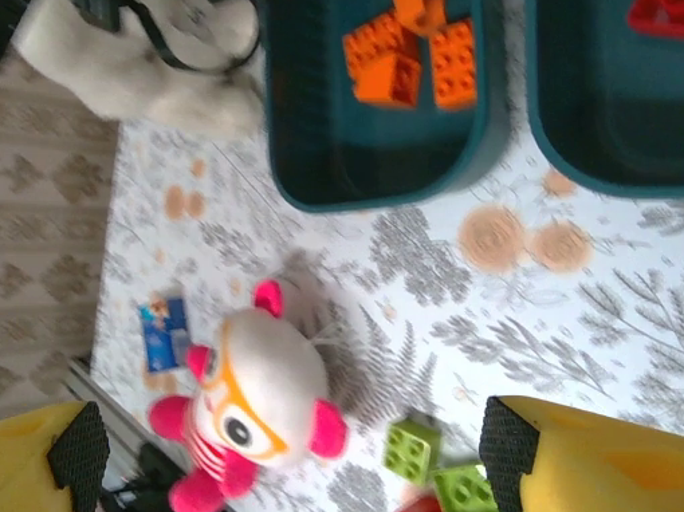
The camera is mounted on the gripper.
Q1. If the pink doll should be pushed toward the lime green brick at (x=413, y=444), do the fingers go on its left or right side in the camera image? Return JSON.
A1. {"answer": "left"}

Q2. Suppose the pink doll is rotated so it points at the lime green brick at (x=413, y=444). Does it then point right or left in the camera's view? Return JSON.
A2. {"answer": "right"}

